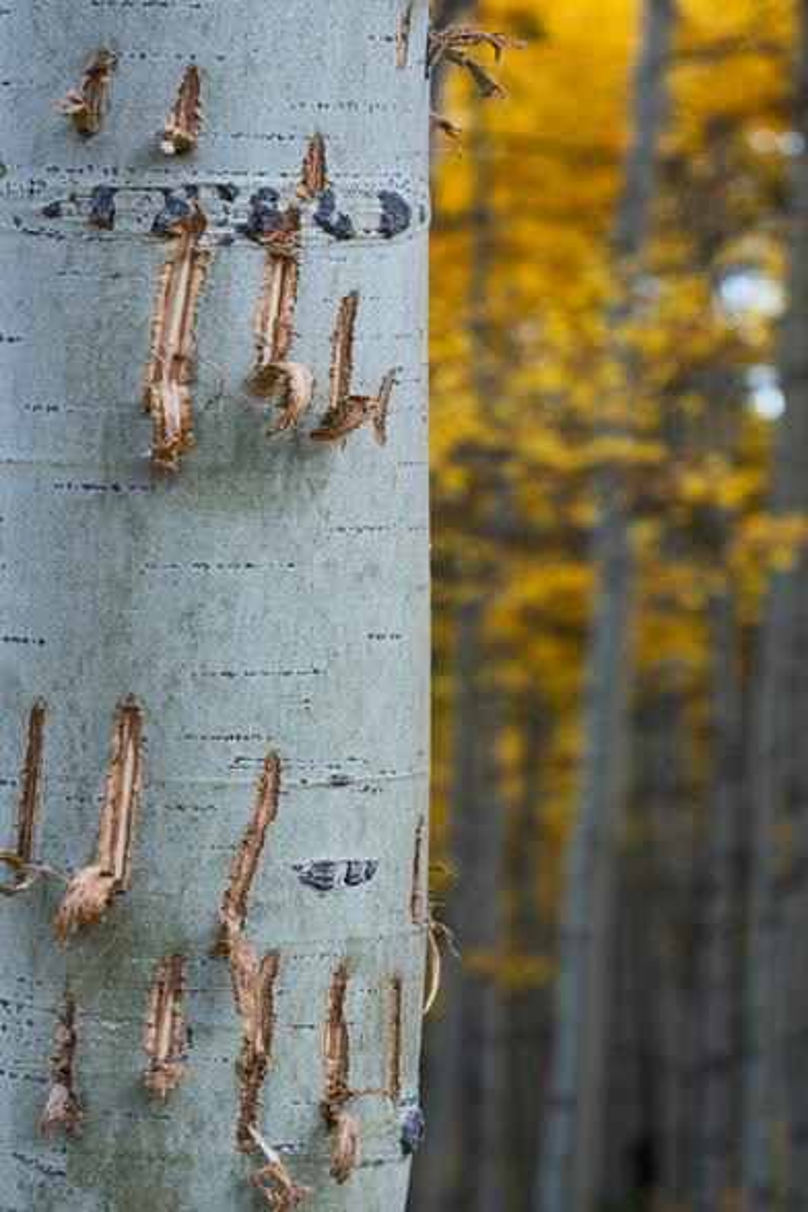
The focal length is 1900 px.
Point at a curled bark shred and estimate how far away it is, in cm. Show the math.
Pixel: (62, 1076)
Edge pixels: (48, 1138), (71, 998)
Size in pixels = √((71 − 48)² + (1138 − 998)²) = 142 px
Physical size ≈ 6.4 cm
Distance from the camera = focal length × physical size / size in pixels = 1900 × 6.4 / 142 = 85.6 cm
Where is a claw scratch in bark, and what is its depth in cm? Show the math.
Pixel: (112, 831)
Edge pixels: (62, 945), (139, 708)
Size in pixels = √((139 − 62)² + (945 − 708)²) = 249 px
Physical size ≈ 11.2 cm
Distance from the camera = focal length × physical size / size in pixels = 1900 × 11.2 / 249 = 85.5 cm
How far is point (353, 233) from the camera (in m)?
0.883
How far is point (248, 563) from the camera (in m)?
0.860
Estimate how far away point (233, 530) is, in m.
0.859
